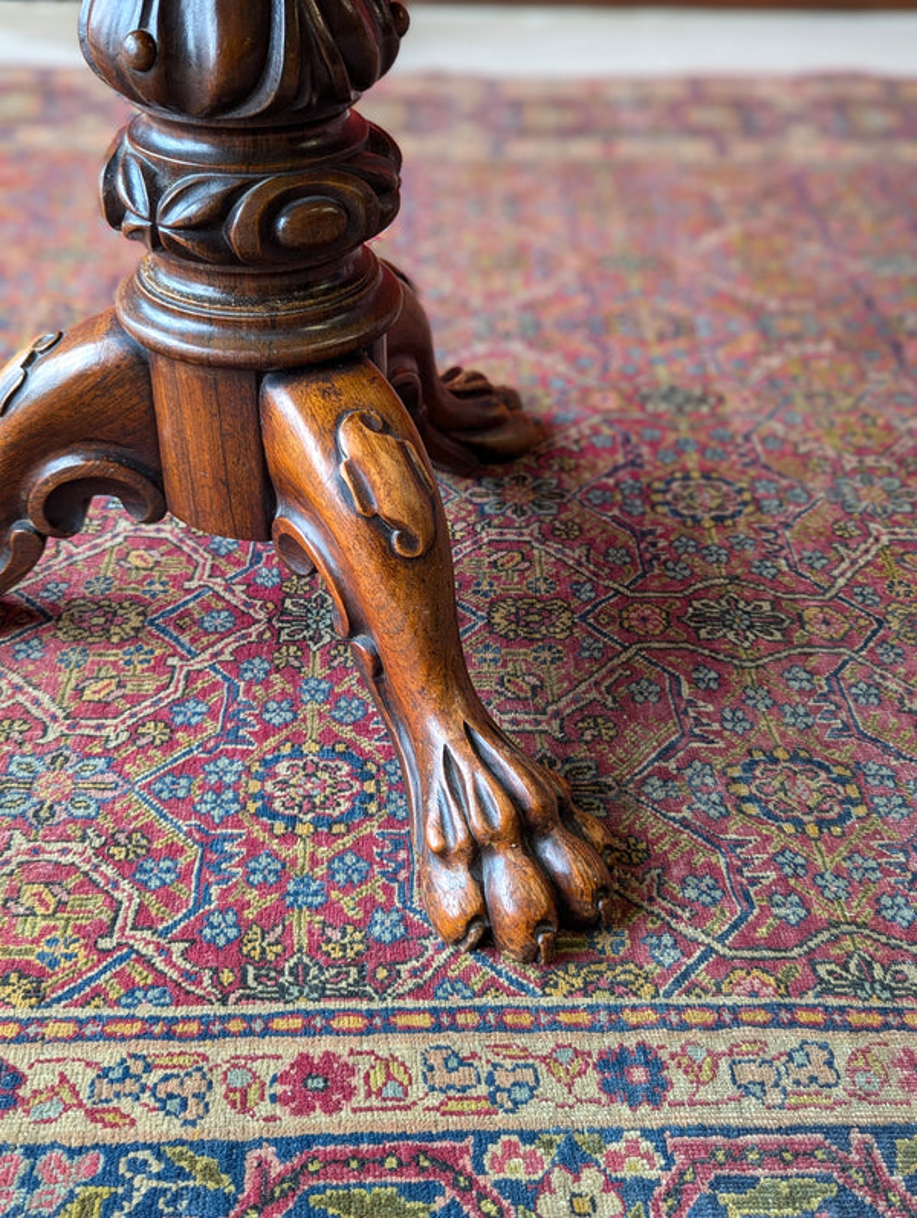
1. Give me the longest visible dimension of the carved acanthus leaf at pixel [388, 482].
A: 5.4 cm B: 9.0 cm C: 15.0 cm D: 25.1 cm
B: 9.0 cm
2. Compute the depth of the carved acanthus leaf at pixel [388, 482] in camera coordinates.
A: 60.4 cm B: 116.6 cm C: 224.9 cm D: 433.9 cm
B: 116.6 cm
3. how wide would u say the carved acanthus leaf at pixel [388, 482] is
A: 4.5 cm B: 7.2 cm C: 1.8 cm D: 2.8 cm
A: 4.5 cm
